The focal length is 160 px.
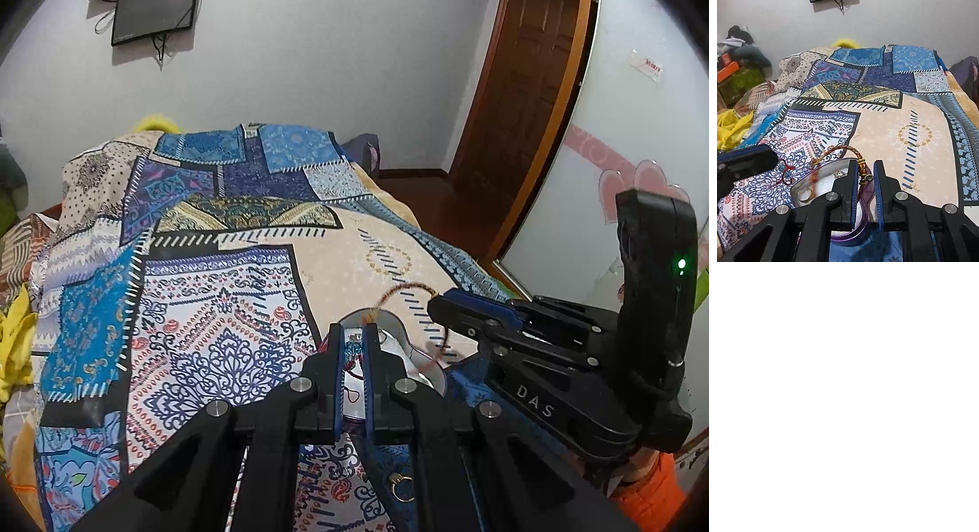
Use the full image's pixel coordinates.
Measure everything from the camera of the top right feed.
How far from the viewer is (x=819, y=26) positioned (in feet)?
3.996

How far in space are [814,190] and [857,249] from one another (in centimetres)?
8.9

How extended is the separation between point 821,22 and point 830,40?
0.647 feet

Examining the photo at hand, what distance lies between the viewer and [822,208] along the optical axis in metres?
0.070

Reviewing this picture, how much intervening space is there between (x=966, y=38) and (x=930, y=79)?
1.089 m

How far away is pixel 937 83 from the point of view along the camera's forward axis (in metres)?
0.476

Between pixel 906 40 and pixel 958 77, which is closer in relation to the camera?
pixel 958 77

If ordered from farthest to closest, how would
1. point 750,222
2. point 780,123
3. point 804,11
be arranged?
1. point 804,11
2. point 780,123
3. point 750,222

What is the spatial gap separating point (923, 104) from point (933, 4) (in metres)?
1.241

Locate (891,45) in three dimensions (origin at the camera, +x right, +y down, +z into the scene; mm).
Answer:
(214, -432, 698)

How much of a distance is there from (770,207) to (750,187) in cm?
5.9

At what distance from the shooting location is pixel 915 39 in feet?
3.699

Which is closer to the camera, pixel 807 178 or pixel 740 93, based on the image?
pixel 807 178

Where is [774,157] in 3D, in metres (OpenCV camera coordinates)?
(-0.058, 0.021, 0.115)

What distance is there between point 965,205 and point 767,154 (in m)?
0.202

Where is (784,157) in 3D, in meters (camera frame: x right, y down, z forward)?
(-0.115, 0.047, 0.268)

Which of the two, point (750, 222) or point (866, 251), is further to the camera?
point (750, 222)

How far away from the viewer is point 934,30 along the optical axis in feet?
3.328

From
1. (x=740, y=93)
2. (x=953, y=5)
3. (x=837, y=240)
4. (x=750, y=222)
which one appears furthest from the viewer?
(x=740, y=93)

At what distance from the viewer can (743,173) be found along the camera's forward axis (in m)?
0.091

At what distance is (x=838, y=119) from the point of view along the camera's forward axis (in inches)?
11.92

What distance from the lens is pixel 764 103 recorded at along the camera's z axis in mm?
672

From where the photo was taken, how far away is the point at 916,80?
1.730 feet
